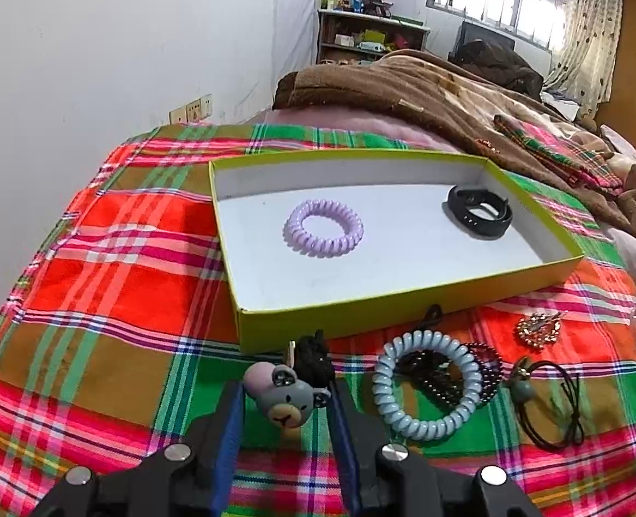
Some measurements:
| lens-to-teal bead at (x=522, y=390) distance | 149 mm. |
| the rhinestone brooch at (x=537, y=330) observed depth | 189 mm. |
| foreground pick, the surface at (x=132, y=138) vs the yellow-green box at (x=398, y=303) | The yellow-green box at (x=398, y=303). |
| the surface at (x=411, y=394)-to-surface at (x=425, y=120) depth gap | 326 mm. |
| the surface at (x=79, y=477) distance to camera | 53 mm. |
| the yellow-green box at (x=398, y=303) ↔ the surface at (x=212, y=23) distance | 1324 mm. |
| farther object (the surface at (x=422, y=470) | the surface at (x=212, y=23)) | The surface at (x=212, y=23). |
